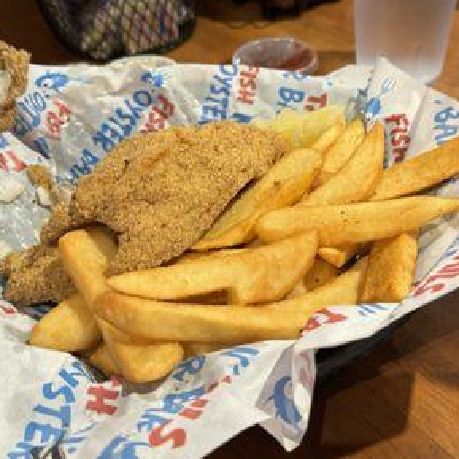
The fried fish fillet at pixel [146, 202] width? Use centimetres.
6.0
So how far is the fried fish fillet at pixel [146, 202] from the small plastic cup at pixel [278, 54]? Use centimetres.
24.3
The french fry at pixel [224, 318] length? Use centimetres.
10.4
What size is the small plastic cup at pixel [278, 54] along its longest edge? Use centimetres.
6.1
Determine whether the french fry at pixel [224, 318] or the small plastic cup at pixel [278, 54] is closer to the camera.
french fry
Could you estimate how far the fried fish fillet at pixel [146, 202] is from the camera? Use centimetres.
39.2
